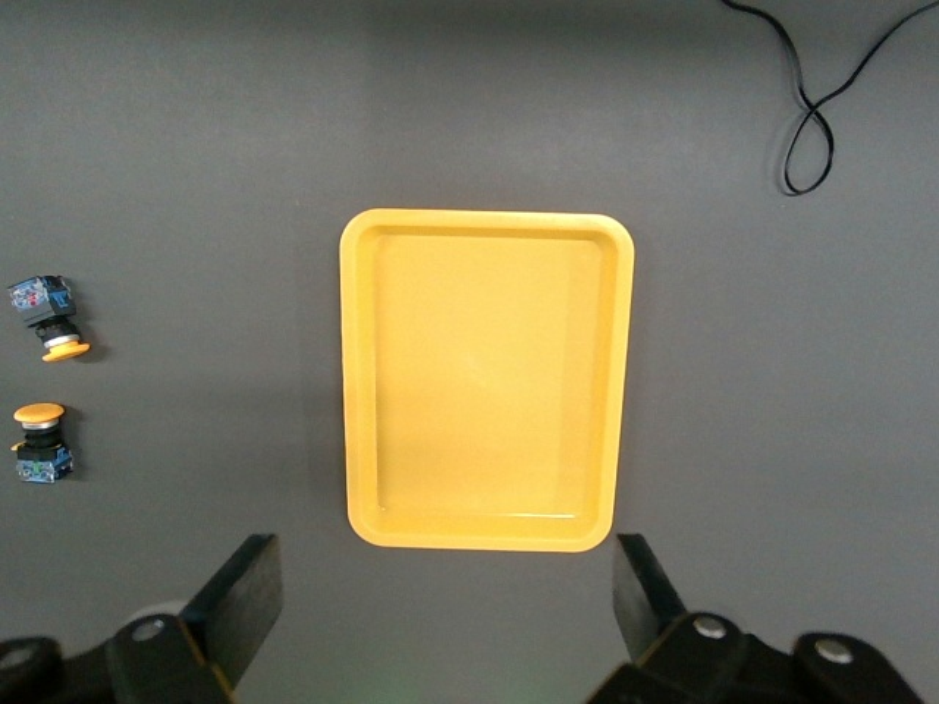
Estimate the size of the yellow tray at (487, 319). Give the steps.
Actual size ≈ 33.1 cm
Edges: (479, 547), (488, 213)
Size in the image = √((488 − 479)² + (547 − 213)²) = 334 px
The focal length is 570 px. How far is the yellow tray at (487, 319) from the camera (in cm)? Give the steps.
Depth = focal length × actual size / size in the image = 570 × 33.1 / 334 = 56.5 cm
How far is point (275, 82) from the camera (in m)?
0.511
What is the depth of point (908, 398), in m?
0.557
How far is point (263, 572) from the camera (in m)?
0.141
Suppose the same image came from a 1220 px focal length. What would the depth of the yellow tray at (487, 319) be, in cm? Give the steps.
Depth = focal length × actual size / size in the image = 1220 × 33.1 / 334 = 120.9 cm
